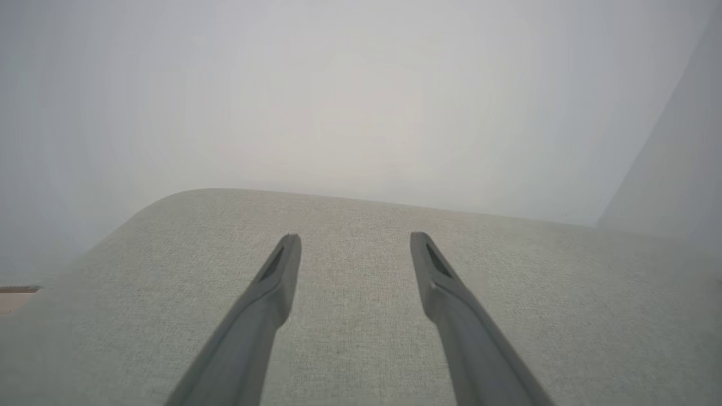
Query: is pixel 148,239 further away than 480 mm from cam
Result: No
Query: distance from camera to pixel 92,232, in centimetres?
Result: 67.2 cm
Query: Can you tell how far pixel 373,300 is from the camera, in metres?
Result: 0.274 m
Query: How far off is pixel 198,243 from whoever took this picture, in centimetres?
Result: 33.6 cm
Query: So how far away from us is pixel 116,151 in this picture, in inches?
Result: 22.8 in
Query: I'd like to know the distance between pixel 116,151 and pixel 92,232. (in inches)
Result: 10.2 in
